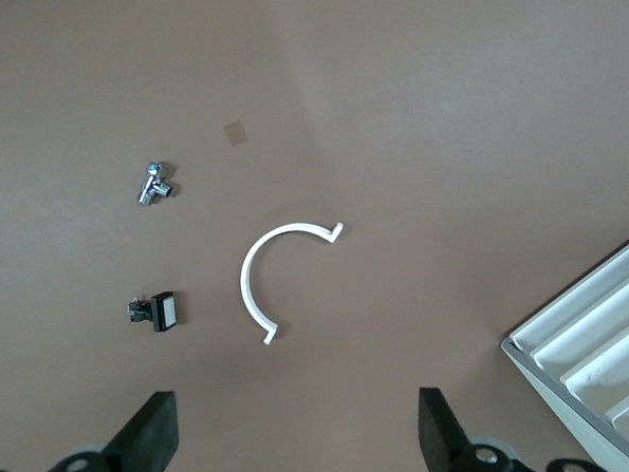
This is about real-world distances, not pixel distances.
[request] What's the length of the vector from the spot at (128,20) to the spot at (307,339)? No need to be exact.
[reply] 505mm
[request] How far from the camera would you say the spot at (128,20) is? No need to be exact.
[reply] 561mm
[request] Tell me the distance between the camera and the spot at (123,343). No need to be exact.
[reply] 607mm
